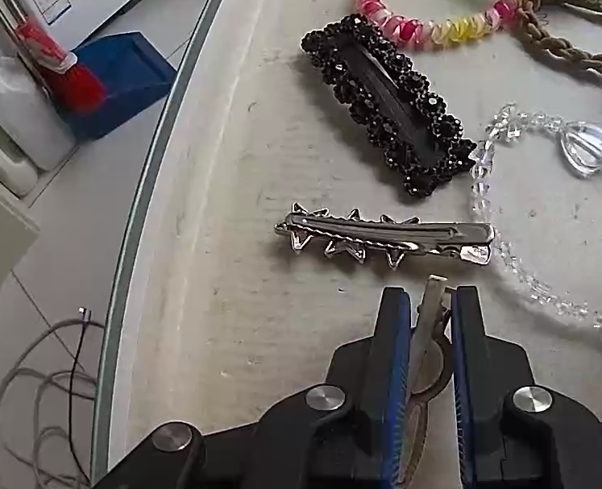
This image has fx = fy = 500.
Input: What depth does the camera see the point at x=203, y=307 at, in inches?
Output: ~6.0 in.
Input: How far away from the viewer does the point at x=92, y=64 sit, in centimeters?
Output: ~95.0 cm.
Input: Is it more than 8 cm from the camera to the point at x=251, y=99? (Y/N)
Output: Y.
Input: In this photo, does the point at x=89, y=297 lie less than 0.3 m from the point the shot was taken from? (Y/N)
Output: N.
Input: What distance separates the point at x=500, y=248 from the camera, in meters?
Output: ~0.139 m.
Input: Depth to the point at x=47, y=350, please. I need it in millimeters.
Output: ~790 mm.
